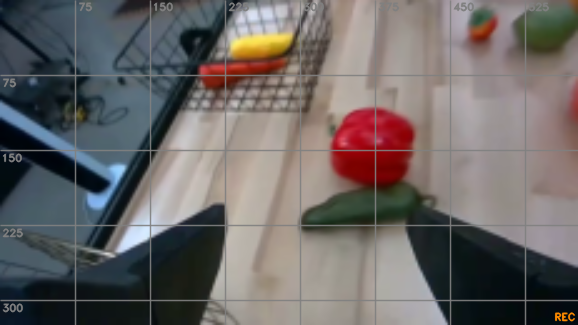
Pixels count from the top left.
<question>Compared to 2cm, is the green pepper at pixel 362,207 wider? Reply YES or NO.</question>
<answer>YES.</answer>
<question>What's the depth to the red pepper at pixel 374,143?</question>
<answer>28.0cm.</answer>
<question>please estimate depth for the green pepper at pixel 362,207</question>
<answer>28.8cm.</answer>
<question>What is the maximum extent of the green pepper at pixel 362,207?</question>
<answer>12.0cm.</answer>
